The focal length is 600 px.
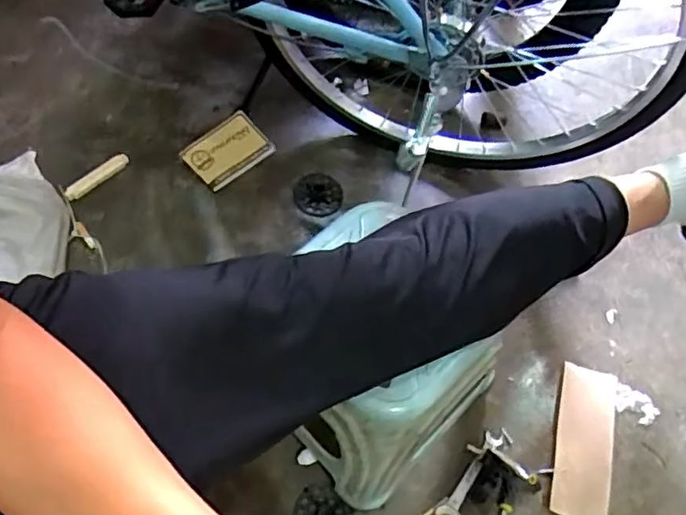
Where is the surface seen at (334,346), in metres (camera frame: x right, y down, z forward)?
(-0.008, 0.076, 0.507)

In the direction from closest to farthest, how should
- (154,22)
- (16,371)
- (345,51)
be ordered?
(16,371)
(345,51)
(154,22)

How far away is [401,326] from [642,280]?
0.57 metres

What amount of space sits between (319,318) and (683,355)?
0.65 m

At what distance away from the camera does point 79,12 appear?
110.1cm

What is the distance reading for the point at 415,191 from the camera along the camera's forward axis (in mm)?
1008

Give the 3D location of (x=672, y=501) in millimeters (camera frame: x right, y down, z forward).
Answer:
(416, 309, 779)

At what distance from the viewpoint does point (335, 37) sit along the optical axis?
2.535 ft

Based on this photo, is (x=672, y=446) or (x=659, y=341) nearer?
(x=672, y=446)

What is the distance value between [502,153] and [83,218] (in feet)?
2.17

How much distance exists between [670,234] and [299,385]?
735 mm

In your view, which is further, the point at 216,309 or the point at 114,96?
the point at 114,96

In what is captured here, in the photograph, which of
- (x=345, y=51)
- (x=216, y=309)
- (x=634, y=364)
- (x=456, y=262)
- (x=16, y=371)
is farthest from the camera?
(x=634, y=364)

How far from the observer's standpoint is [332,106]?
3.165 feet

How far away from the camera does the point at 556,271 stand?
2.096 ft

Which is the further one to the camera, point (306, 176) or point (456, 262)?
point (306, 176)

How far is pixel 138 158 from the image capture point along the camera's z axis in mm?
955

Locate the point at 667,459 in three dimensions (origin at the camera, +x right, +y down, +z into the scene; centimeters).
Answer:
(42.6, 26.5, 80.8)

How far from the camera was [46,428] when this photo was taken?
0.30 meters

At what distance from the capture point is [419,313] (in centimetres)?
54.4

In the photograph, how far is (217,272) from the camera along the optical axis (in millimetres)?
484

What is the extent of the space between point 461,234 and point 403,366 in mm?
136

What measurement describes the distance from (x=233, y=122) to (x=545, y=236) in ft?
1.85
